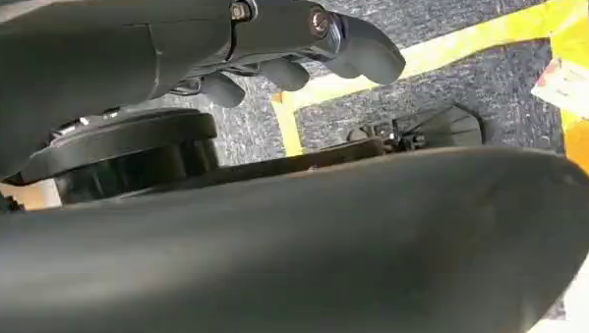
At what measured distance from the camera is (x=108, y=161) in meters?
0.252

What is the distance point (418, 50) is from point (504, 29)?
0.127 metres

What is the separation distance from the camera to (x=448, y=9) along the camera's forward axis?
631 mm

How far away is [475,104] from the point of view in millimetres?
636

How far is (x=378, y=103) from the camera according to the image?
74.3cm

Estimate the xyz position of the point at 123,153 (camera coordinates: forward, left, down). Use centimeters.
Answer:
(25.3, 10.4, -0.8)

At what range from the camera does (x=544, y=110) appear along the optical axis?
1.899ft

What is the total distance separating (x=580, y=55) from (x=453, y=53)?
0.162 m

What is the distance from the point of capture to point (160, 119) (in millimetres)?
263

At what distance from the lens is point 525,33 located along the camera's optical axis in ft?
1.881

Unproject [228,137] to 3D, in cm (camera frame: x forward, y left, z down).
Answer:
(102.2, 16.0, -7.1)

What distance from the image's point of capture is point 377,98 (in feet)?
2.430

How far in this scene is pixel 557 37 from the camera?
0.551 metres

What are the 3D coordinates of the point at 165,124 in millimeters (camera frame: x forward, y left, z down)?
(264, 81, -26)

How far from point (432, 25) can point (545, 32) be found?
156 millimetres

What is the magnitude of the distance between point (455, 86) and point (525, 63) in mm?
99

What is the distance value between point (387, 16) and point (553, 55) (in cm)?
25.2

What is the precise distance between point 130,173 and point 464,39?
54.2 cm
